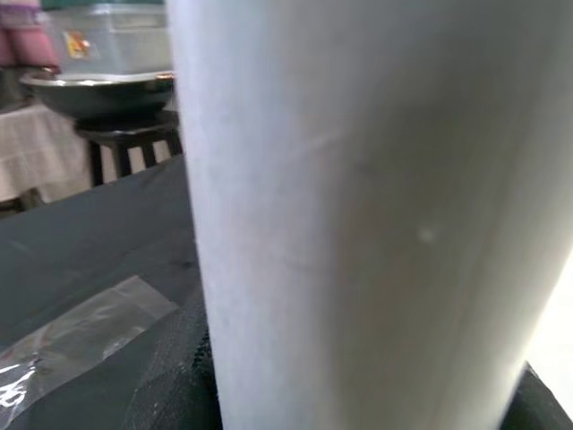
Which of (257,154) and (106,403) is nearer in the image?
(257,154)

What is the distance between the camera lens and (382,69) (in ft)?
0.135

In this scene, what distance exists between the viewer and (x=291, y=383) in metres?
0.058

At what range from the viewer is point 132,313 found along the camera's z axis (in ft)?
0.967

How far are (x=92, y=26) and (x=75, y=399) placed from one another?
77.5 centimetres

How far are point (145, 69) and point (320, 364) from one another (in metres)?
0.885

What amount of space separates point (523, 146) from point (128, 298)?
32.2cm

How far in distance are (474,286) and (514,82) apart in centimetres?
2.7

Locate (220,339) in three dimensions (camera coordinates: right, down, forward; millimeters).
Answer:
(-12, 23, 64)

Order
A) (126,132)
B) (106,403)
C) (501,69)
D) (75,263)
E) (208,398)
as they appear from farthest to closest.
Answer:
(126,132)
(75,263)
(106,403)
(208,398)
(501,69)

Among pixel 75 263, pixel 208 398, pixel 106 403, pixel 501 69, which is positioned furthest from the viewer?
pixel 75 263

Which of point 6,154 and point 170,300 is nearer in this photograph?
point 170,300

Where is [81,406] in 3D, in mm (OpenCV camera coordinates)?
(-128, 122, 225)

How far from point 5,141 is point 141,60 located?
0.412 metres

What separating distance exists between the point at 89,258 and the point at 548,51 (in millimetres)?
394

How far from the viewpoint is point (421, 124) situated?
4.3 cm

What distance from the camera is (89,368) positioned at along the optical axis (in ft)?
0.815

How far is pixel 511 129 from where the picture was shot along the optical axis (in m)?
0.043

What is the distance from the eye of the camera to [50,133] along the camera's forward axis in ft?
3.089

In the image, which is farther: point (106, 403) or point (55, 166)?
point (55, 166)

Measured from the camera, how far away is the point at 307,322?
2.12 inches

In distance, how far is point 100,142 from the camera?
0.838m

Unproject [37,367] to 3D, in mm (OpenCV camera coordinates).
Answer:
(-171, 107, 247)
